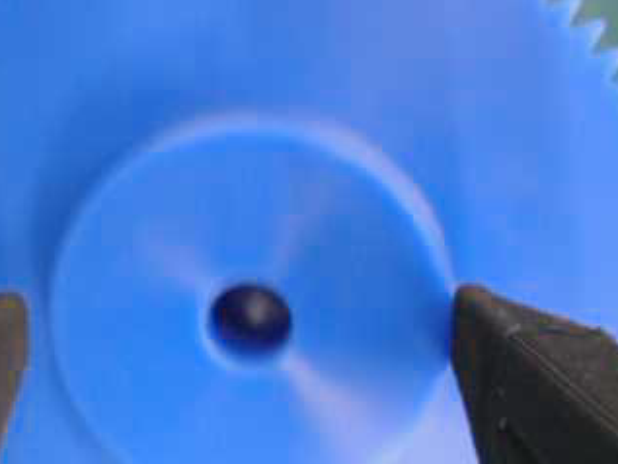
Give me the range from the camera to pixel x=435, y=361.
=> 169 millimeters.
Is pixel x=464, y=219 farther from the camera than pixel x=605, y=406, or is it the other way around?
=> Pixel x=464, y=219.
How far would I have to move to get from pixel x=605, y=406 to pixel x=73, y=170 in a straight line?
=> 89 millimeters.
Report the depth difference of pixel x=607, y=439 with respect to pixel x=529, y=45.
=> -72 millimeters.
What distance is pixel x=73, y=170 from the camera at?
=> 174 millimeters.
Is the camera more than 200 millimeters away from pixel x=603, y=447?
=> No.
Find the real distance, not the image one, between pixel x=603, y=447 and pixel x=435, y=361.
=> 64 millimeters.
